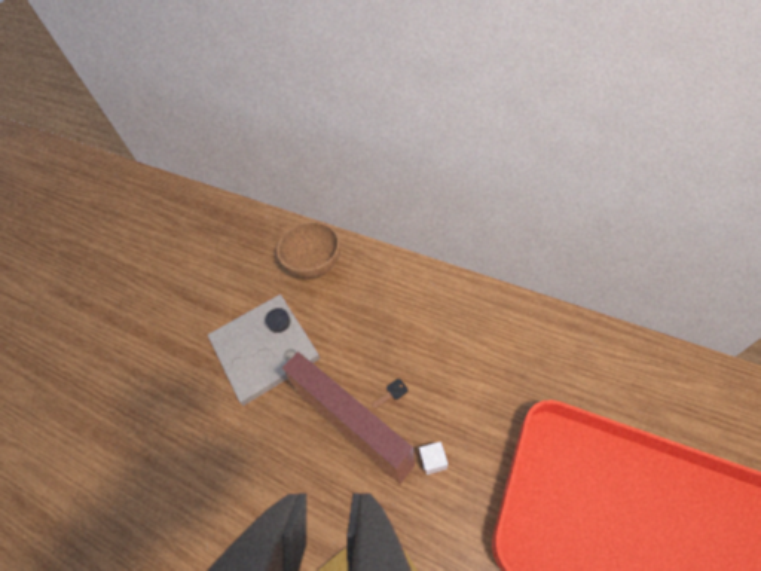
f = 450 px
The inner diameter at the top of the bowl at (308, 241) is 8.6 cm.
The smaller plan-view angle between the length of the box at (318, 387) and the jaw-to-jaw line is 41°.
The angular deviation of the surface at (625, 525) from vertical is 90°.
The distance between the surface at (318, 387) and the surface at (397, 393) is 11.8 cm.
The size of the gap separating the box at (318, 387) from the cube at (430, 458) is 1.0 cm.
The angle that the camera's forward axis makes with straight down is 34°.
